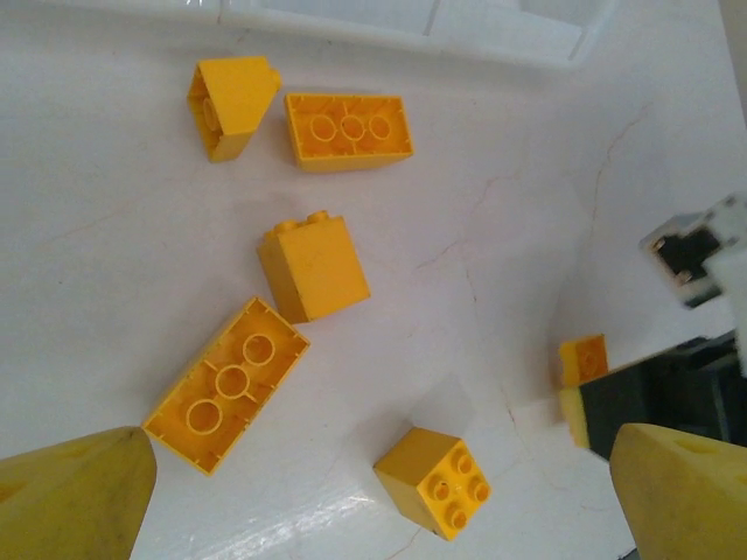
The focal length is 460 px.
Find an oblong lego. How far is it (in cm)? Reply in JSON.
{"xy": [228, 386], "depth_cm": 18.0}
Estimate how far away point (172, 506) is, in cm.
18.1
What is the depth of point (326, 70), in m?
0.244
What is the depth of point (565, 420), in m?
0.300
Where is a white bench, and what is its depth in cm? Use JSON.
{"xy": [502, 210], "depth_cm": 29.6}
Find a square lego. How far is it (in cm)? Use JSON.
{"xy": [432, 481], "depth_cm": 19.8}
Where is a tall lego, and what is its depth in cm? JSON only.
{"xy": [313, 268], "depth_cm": 19.1}
